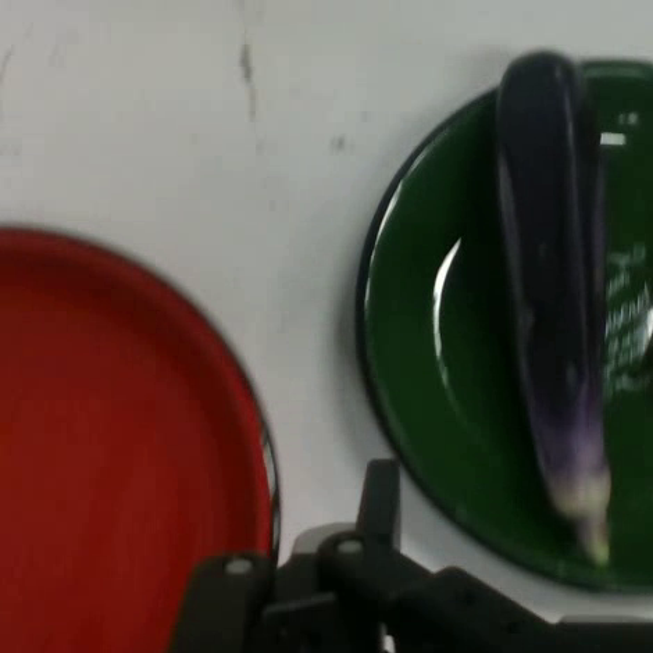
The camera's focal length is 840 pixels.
**How long does the eggplant measure from end to end?
A) 0.088 m
B) 0.180 m**
B

**Judging by the image, how wide do you think the eggplant is (m)?**
0.035 m

**Give the depth of the red plate near (x=111, y=445) relative to the camera.
A) 0.349 m
B) 0.161 m
C) 0.237 m
D) 0.110 m**
A

**Could you estimate how far the green plate near (x=417, y=348) is from the camera?
A) 0.356 m
B) 0.868 m
C) 0.556 m
D) 0.228 m**
A

